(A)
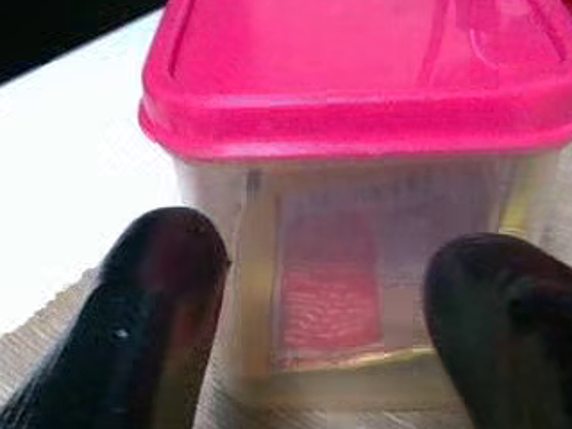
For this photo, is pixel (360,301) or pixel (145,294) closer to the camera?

Pixel (145,294).

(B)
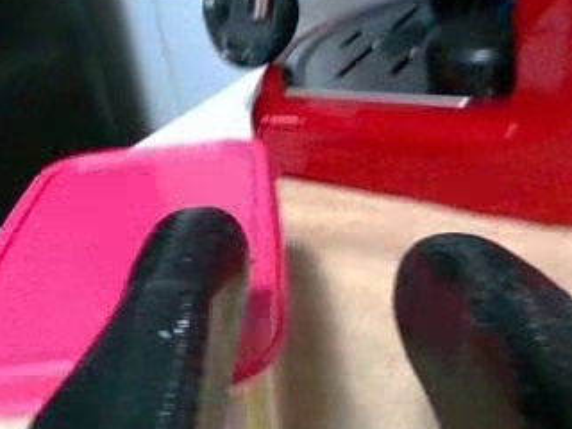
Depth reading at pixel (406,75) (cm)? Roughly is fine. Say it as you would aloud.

Thirty centimetres.

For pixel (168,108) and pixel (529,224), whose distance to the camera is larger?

Pixel (168,108).

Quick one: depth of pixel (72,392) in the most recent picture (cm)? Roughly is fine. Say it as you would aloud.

Six centimetres.

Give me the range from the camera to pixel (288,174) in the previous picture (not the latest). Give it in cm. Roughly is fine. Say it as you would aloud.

Eleven centimetres.

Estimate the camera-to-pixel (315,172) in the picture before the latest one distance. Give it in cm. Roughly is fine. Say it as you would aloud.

Eleven centimetres.

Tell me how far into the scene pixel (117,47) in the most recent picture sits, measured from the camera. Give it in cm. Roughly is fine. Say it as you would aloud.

Fifty-eight centimetres.

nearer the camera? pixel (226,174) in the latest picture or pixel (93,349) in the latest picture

Pixel (93,349) in the latest picture.

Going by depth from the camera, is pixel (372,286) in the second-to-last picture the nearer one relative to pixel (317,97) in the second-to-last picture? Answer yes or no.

No.

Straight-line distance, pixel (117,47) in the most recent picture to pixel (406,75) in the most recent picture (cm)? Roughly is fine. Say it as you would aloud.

Thirty-four centimetres.

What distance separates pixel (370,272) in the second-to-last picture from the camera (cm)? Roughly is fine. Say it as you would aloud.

Twelve centimetres.

